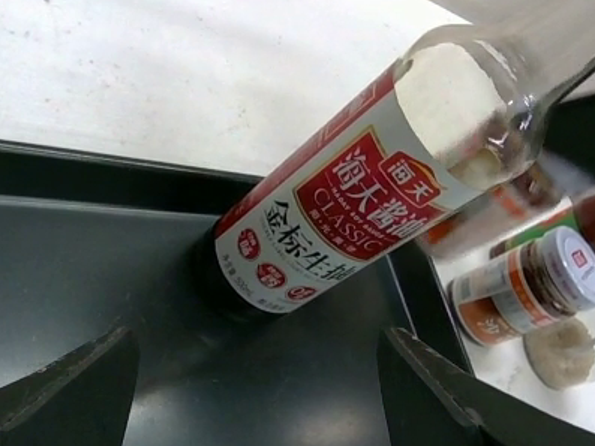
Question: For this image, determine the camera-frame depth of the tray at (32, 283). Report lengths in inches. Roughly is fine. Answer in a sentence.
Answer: The tray at (32, 283) sits 10 in from the camera.

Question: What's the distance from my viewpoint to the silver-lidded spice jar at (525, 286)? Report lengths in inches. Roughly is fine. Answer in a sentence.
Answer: The image puts the silver-lidded spice jar at (525, 286) at a depth of 16 in.

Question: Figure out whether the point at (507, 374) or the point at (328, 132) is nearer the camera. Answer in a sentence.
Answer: Of the point at (328, 132) and the point at (507, 374), the camera is closer to the point at (328, 132).

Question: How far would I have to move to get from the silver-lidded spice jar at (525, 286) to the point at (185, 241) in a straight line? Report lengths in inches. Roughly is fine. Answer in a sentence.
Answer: Going straight from the silver-lidded spice jar at (525, 286) to the point at (185, 241) covers 10 in.

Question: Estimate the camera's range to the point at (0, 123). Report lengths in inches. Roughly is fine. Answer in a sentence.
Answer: Looking through the camera, the point at (0, 123) is about 11 in away.

